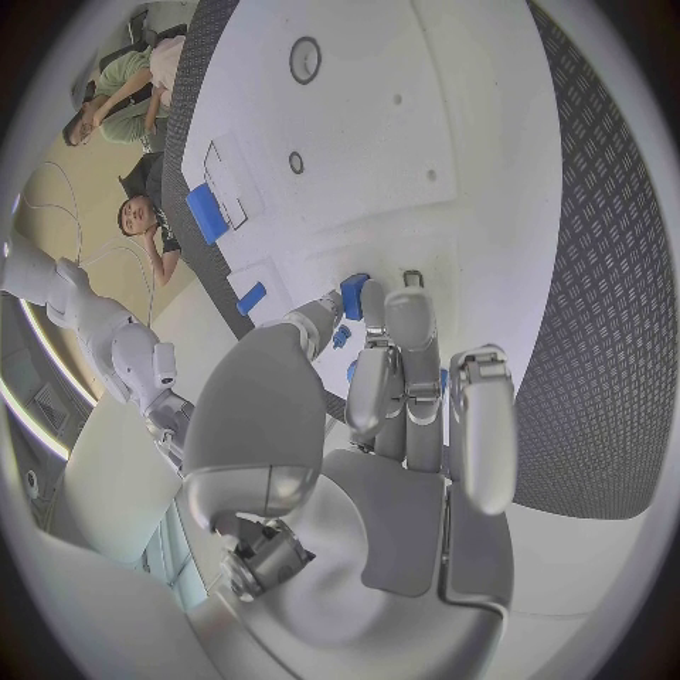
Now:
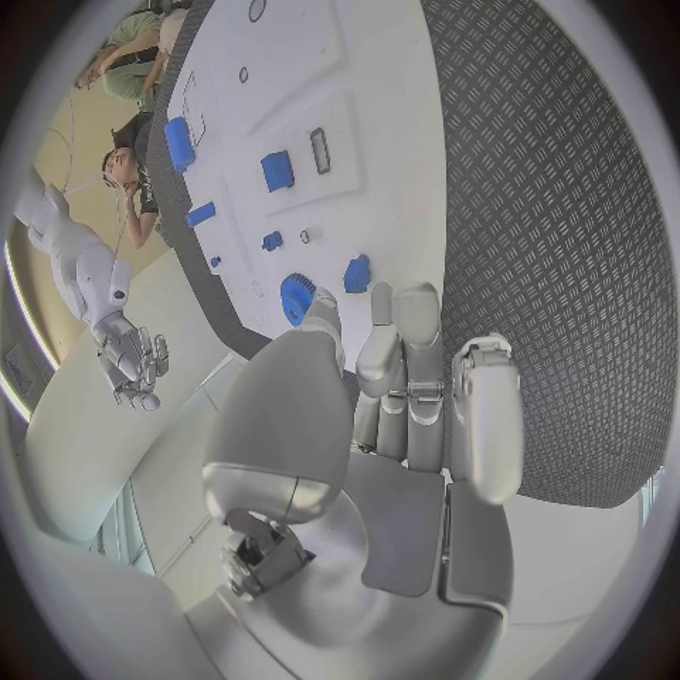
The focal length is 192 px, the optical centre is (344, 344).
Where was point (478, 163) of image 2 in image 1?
[564, 325]
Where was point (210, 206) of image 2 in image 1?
[259, 287]
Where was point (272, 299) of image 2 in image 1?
[334, 369]
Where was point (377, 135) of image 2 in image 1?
[482, 292]
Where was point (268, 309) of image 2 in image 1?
[327, 373]
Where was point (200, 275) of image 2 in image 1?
[239, 321]
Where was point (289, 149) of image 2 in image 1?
[372, 272]
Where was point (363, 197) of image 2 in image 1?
[455, 336]
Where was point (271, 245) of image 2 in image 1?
[343, 344]
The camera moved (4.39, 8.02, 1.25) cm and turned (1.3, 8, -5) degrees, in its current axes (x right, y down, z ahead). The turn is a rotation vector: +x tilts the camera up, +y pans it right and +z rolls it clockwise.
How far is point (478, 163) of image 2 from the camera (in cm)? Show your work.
In image 1: (564, 325)
Lens distortion: too large to triangulate
Depth ≈ 7.0 cm
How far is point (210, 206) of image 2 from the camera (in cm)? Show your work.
In image 1: (259, 287)
Lens distortion: too large to triangulate
Depth ≈ 18.2 cm
